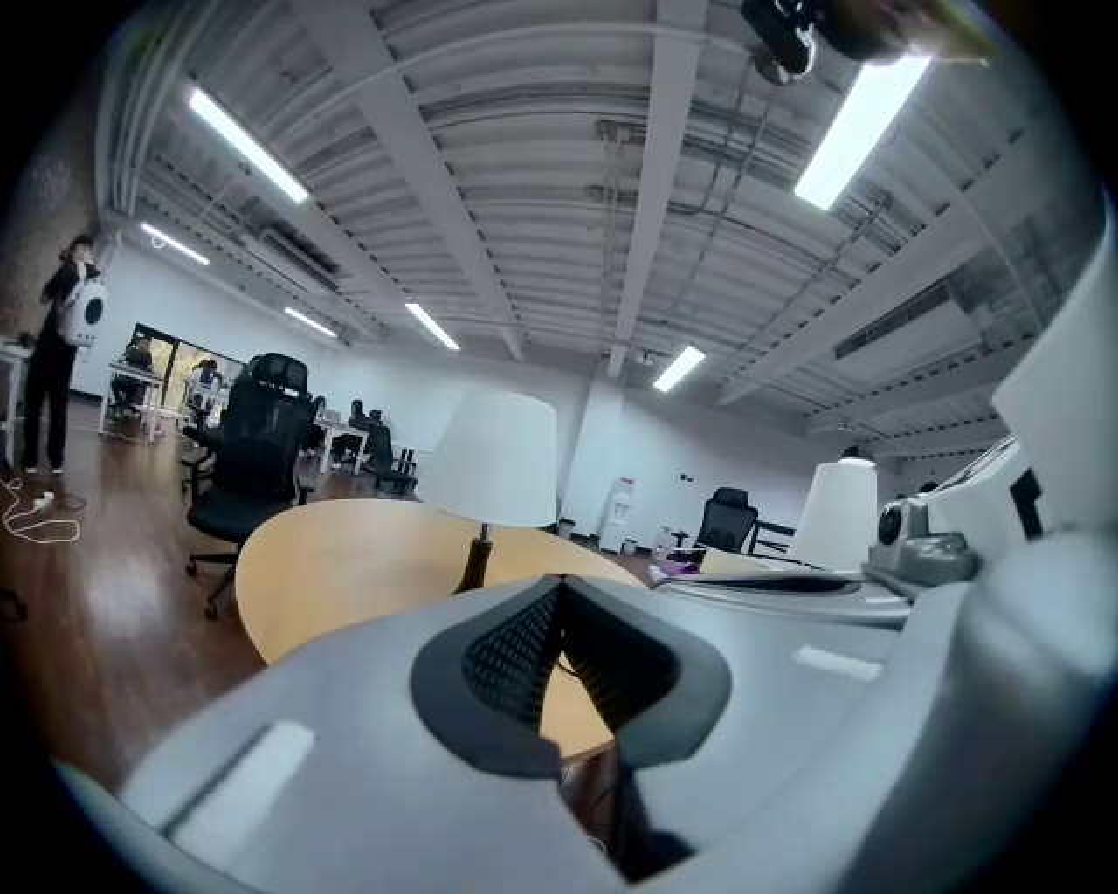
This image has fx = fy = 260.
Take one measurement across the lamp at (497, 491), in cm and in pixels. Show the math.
Physical size ~ 18.7 cm
Edge pixels: (416, 491), (554, 491)
Size in the image = 554 - 416 = 138 px
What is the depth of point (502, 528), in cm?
98.8
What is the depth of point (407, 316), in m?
4.228
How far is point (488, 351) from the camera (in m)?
4.623
